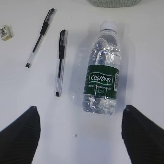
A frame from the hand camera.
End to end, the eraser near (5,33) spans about 35mm.
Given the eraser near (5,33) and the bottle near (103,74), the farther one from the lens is the eraser.
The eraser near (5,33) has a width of 24mm.
